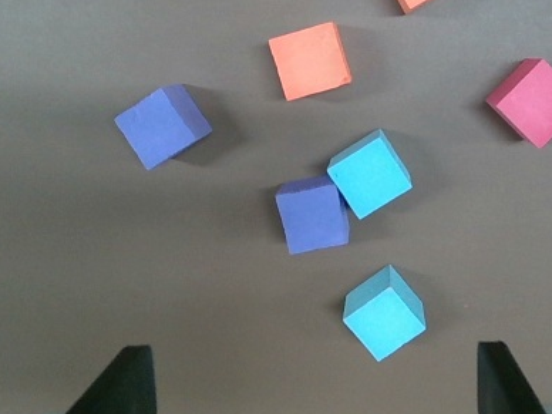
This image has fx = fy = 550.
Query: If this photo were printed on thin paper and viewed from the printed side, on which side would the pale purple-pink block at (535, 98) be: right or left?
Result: right
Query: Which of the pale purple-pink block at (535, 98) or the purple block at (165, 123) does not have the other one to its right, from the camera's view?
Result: the pale purple-pink block
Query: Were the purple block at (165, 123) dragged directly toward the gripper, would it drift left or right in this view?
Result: right
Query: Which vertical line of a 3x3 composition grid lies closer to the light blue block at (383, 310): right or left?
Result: right
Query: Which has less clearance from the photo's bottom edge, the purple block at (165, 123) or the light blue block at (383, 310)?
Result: the light blue block
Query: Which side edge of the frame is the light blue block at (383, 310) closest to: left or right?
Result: right
